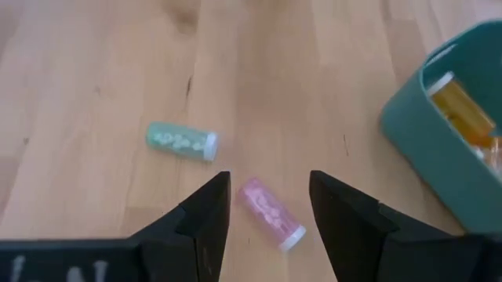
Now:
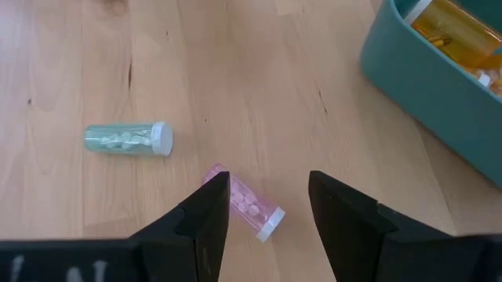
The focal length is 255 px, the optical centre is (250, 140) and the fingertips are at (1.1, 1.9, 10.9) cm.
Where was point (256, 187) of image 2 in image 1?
[282, 204]
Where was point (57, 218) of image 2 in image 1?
[104, 199]
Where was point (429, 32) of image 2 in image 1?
[442, 106]
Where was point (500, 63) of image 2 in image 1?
[491, 144]
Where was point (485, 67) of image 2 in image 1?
[480, 145]
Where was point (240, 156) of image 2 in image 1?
[272, 174]
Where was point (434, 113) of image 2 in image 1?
[435, 171]
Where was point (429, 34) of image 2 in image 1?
[442, 108]
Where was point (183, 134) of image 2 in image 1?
[225, 146]
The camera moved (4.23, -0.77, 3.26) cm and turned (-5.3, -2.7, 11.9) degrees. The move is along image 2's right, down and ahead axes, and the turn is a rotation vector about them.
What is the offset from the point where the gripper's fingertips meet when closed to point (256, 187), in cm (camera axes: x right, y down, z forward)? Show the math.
In image 1: (282, 204)
Lens distortion: small
Corrected for the turn = (282, 204) rotated by (5.3, 2.7, -11.9) degrees = (304, 171)
Parallax in x = 304 - 256 = 48 px
Pixels from centre = 304 - 250 = 54 px
Depth = (focal length * move right - pixels from centre * move ahead) / parallax = (255 * 4.23 - 54 * 3.26) / 48 = (1078.65 - 176.04) / 48 = 902.61 / 48 = 18.8 cm
Right of the camera = (x - centre x) * depth / focal length = (256 - 250) * 18.8 / 255 = 0.4 cm
Down from the camera = (y - centre y) * depth / focal length = (187 - 140) * 18.8 / 255 = 3.5 cm
Offset = (right, down, depth) - fingertips = (0.4, 3.5, 18.8) - (1.1, 1.9, 10.9) = (-0.7, 1.6, 7.9) cm
If I closed now, would that point be between the fingertips? no
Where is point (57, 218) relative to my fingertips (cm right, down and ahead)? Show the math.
In image 1: (104, 199)
Lens distortion: small
Corrected for the turn = (104, 199) rotated by (5.3, 2.7, -11.9) degrees = (134, 200)
Parallax in x = 134 - 57 = 77 px
Pixels from centre = 134 - 250 = -116 px
Depth = (focal length * move right - pixels from centre * move ahead) / parallax = (255 * 4.23 - (-116) * 3.26) / 77 = (1078.65 - (-378.16)) / 77 = 1456.81 / 77 = 18.9 cm
Right of the camera = (x - centre x) * depth / focal length = (57 - 250) * 18.9 / 255 = -14.3 cm
Down from the camera = (y - centre y) * depth / focal length = (218 - 140) * 18.9 / 255 = 5.8 cm
Offset = (right, down, depth) - fingertips = (-14.3, 5.8, 18.9) - (1.1, 1.9, 10.9) = (-15.4, 3.9, 8.0) cm
If I closed now, would that point be between the fingertips? no
